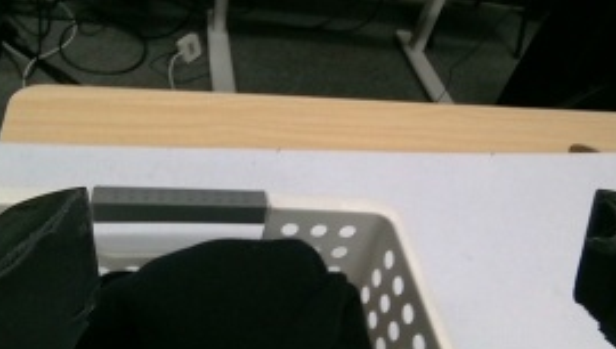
Input: Between pixel (156, 268) and pixel (286, 12), which is at greater depth? Return JSON.
Output: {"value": "pixel (286, 12)"}
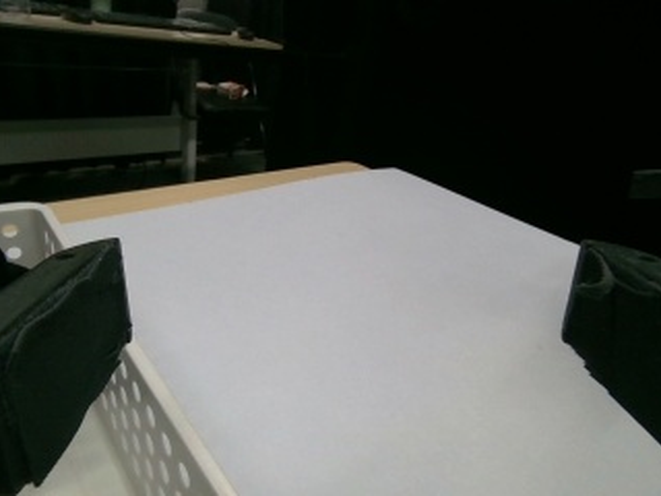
Input: Between pixel (40, 193) and pixel (174, 302), which is at greater depth? Return JSON.
Output: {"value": "pixel (40, 193)"}
